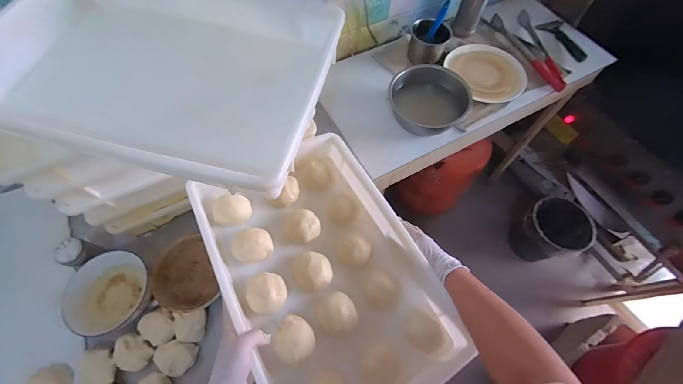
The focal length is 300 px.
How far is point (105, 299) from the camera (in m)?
0.539
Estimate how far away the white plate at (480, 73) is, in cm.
88.9
